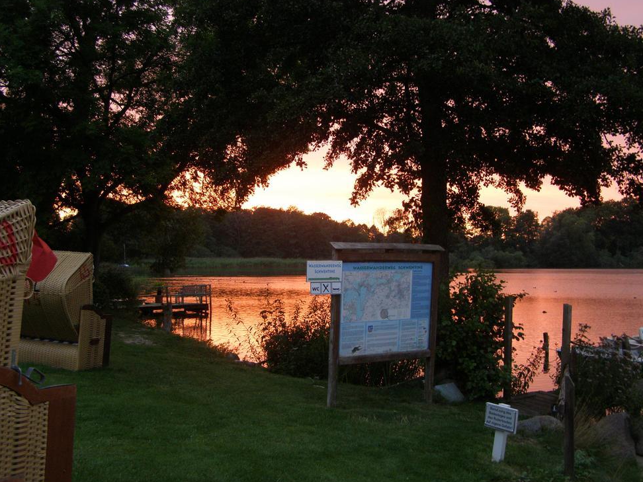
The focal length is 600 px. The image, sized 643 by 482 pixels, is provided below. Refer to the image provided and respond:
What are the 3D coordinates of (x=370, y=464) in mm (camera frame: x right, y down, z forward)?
(493, 2235, 5990)

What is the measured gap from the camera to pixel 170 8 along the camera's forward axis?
24.0m

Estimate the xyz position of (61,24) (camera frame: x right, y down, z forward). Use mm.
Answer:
(-9135, -7590, 21234)

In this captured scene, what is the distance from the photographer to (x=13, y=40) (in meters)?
18.6

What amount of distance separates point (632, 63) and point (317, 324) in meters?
8.84

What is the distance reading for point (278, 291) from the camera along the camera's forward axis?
43.2 metres

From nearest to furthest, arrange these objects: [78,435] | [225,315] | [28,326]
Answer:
[78,435] < [28,326] < [225,315]

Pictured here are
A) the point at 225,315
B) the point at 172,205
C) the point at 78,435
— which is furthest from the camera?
the point at 225,315

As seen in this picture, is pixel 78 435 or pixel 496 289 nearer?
pixel 78 435

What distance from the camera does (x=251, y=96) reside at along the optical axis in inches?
563

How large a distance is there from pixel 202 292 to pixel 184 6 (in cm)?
2093

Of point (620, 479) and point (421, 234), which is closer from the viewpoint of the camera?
point (620, 479)

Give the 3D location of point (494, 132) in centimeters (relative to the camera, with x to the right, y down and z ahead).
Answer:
(404, -254, 1406)

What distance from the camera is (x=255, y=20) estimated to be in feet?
50.0

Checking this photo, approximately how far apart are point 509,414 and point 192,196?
22532mm

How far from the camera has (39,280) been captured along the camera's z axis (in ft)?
15.8

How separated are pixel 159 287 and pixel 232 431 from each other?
30847mm

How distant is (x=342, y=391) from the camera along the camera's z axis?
10.0 meters

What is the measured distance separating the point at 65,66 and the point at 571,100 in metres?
17.3

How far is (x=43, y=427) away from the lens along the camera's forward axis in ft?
9.46

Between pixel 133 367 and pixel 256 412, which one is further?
pixel 133 367

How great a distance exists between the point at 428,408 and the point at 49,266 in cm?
611

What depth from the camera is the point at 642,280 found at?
69.4 m
